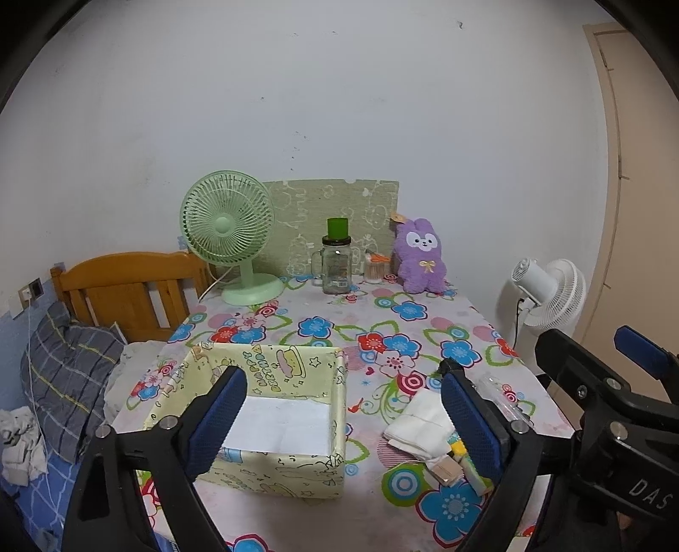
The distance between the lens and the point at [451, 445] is 24.7 cm.
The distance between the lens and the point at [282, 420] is 30.6 cm.
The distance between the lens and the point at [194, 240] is 49.8 cm.
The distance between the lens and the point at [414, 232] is 68.5 cm.
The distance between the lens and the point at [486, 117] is 58.4 cm.
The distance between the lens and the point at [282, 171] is 65.0 cm.
